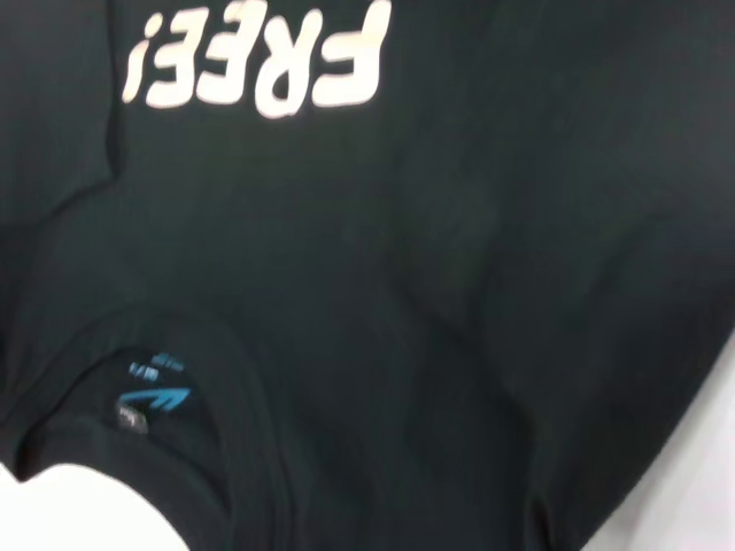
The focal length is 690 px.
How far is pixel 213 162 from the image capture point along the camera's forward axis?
0.334 m

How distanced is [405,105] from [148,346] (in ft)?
0.537

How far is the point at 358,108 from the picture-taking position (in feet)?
0.953

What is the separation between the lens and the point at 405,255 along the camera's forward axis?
261mm

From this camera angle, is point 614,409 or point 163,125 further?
point 163,125

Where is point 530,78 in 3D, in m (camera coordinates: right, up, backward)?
(0.055, 0.071, -0.248)

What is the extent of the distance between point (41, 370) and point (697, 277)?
0.317 meters

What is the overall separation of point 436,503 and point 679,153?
0.134m

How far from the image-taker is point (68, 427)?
34.3 centimetres

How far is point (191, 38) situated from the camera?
36.5 cm

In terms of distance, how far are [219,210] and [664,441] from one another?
0.700ft

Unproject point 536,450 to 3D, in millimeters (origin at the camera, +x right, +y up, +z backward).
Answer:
(50, -54, -217)

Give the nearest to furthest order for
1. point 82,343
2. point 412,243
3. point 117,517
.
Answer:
point 412,243 < point 117,517 < point 82,343

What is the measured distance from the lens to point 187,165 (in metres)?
0.344

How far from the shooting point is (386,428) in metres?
0.248

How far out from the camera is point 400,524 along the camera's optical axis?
0.236 meters

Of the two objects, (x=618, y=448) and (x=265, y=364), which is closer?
(x=618, y=448)

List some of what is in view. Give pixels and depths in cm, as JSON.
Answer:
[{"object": "shirt", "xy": [482, 287], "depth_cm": 24.0}, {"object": "neck label", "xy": [156, 396], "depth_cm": 31.6}]
